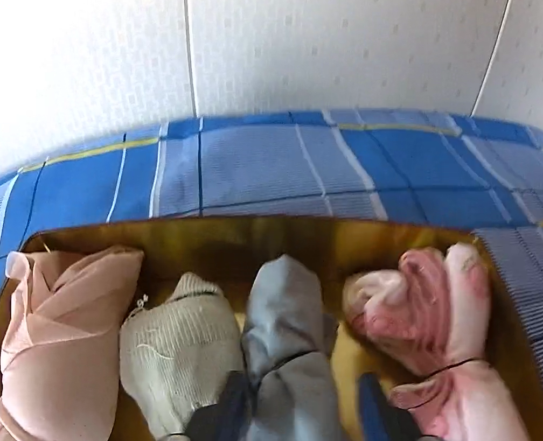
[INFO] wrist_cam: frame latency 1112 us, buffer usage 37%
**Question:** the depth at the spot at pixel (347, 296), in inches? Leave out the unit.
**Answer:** 7.4

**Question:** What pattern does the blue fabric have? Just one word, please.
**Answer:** Checked

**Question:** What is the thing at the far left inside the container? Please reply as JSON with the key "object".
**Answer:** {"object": "bundled pink cloth"}

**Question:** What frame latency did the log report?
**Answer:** 1112 us

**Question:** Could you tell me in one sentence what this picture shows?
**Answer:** A gold-coloured open container holds several bundled pieces of cloth in pink and grey tones, resting on a blue patterned fabric in front of a white textured surface, with blurry dark gripper tips at the bottom edge.

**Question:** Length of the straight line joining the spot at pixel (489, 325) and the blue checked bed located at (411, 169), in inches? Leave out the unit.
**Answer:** 7.7

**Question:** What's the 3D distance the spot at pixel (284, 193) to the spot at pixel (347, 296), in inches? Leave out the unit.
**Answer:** 4.6

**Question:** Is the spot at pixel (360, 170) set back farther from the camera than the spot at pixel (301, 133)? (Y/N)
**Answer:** N

